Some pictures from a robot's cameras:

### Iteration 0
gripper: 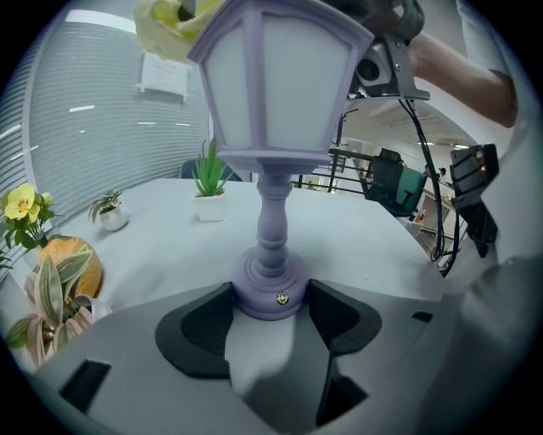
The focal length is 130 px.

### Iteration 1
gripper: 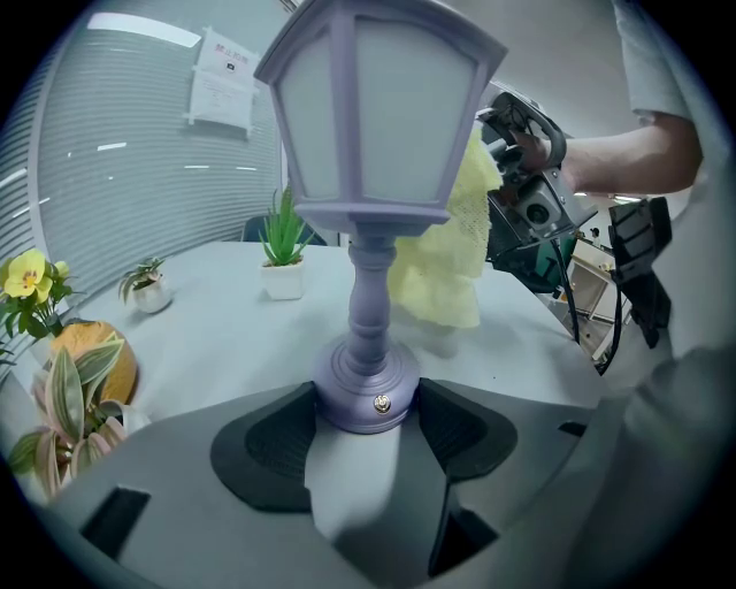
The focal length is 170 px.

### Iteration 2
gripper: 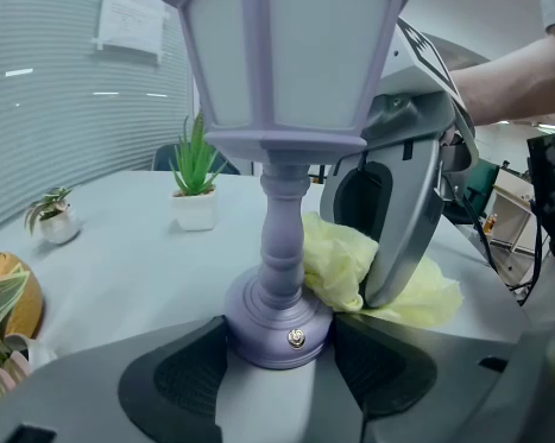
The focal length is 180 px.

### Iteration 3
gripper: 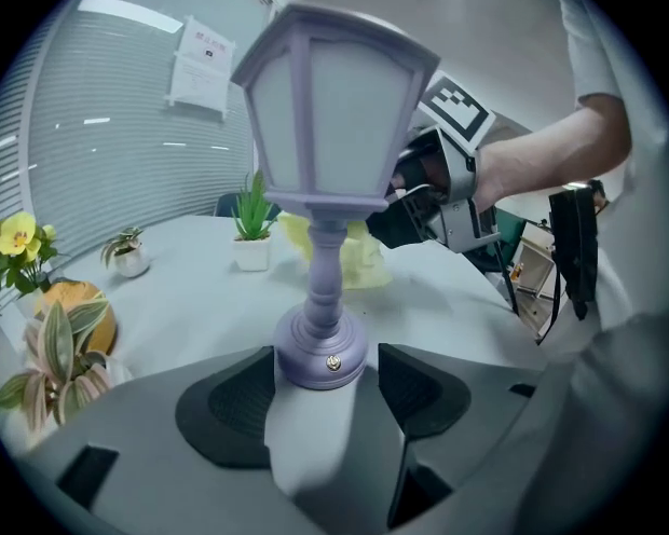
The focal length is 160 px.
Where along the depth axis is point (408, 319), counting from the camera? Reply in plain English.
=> 159 millimetres from the camera.
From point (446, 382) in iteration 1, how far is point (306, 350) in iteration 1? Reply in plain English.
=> Best guess: 112 millimetres.
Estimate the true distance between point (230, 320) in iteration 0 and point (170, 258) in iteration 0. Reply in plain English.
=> I'd say 109 millimetres.
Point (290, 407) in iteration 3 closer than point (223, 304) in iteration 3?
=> Yes
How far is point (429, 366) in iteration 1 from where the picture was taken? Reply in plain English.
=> Roughly 132 millimetres.
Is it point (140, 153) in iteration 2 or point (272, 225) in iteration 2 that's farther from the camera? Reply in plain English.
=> The more distant is point (140, 153) in iteration 2.
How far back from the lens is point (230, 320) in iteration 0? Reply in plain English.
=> About 81 millimetres.
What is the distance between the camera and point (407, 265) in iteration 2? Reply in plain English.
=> About 82 millimetres from the camera.
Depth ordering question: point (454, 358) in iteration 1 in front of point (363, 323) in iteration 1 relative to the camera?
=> No
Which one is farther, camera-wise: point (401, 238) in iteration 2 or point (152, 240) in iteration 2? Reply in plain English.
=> I think point (152, 240) in iteration 2.
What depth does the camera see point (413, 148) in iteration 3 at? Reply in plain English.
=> Approximately 100 millimetres.
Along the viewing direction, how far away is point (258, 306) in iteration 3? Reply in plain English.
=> 157 millimetres or so.
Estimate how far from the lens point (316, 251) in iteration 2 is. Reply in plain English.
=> 91 millimetres.
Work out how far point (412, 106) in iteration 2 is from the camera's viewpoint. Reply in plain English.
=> Maybe 78 millimetres.
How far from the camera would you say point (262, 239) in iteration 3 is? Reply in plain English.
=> About 197 millimetres.
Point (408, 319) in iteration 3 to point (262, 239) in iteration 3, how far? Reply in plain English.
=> Roughly 197 millimetres.
